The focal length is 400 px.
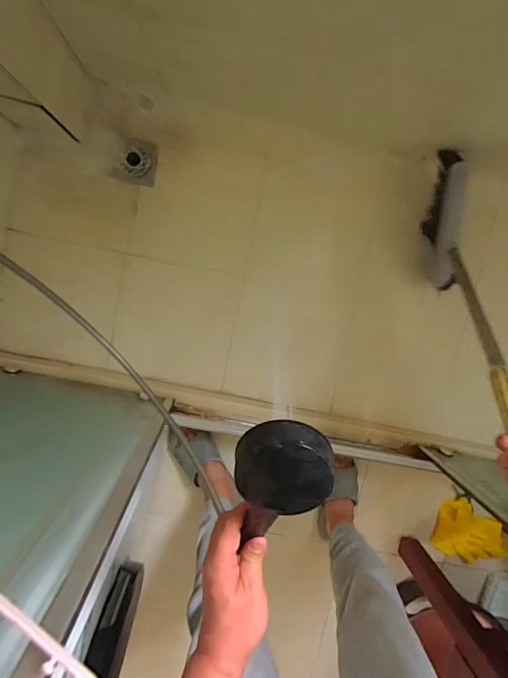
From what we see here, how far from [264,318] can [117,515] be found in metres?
0.690

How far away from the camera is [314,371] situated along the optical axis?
1105mm

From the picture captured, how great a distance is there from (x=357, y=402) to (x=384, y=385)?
3.67 inches

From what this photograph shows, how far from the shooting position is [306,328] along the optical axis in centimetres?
109.7

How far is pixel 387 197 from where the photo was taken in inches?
40.49

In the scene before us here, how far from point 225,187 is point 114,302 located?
40.5cm

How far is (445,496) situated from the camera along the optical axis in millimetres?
1165

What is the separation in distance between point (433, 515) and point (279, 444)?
1085 mm

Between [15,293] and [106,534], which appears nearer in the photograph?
[106,534]

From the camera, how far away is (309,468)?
1.071ft

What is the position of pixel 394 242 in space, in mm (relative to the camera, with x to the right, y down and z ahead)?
(370, -254, 1058)

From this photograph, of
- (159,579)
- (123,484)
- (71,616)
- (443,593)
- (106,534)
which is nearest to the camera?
(71,616)

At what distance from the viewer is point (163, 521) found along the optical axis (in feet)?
3.717

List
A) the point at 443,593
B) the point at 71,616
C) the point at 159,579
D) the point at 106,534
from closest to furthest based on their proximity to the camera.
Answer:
1. the point at 71,616
2. the point at 106,534
3. the point at 443,593
4. the point at 159,579

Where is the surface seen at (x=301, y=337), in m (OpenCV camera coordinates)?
(0.130, -0.004, 1.100)

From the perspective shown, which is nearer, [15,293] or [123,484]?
[123,484]

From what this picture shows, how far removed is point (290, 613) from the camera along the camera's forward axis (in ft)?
3.782

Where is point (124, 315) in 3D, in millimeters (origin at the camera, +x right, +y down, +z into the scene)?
(-338, -62, 1041)

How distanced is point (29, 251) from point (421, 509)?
4.145 feet

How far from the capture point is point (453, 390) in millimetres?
1119

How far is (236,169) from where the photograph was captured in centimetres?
99.6

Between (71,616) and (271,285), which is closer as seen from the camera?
(71,616)

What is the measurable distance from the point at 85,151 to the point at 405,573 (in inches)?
55.18
